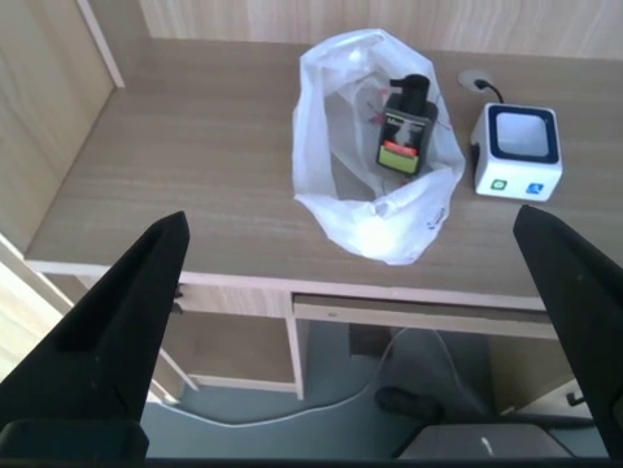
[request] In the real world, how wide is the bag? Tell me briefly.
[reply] I'd estimate 21.5 centimeters.
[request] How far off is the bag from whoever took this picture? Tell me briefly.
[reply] Estimated at 41.8 centimeters.
